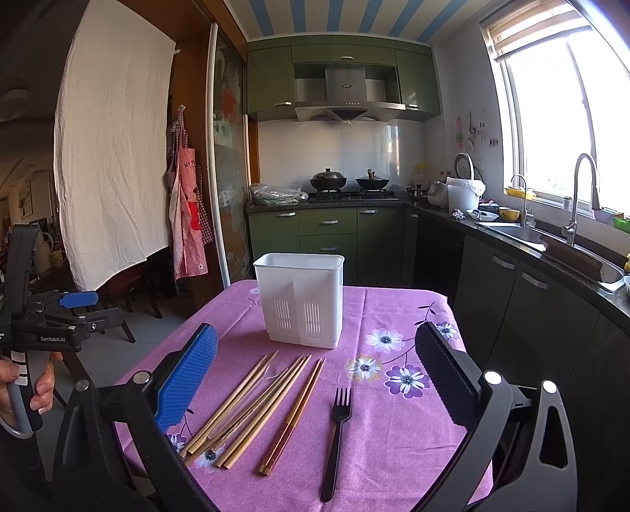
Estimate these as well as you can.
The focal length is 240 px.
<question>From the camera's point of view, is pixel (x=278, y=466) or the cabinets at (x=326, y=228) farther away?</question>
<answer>cabinets at (x=326, y=228)</answer>
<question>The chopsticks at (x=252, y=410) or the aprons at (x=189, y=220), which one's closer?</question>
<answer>chopsticks</answer>
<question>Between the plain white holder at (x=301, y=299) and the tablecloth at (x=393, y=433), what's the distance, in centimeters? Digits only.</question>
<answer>25</answer>
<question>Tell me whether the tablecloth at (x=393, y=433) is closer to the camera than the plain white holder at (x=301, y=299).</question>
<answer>yep</answer>
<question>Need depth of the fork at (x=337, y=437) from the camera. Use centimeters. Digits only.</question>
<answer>24</answer>
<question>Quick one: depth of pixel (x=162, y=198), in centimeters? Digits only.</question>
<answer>120</answer>
